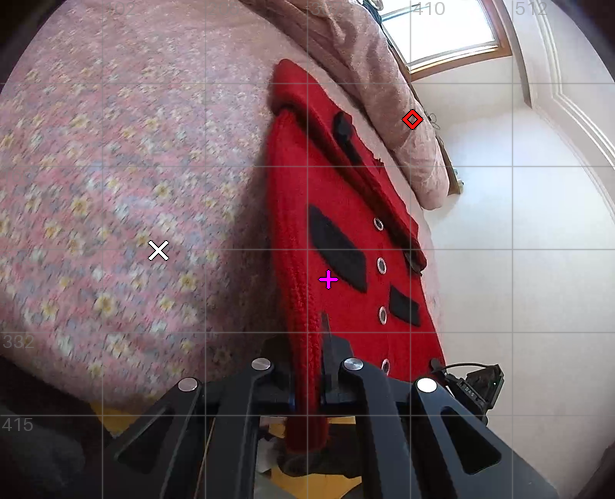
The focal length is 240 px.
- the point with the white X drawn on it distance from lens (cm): 10.3
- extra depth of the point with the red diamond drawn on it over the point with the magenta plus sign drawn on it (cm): 38.9
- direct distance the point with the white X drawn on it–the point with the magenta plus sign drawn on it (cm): 12.3
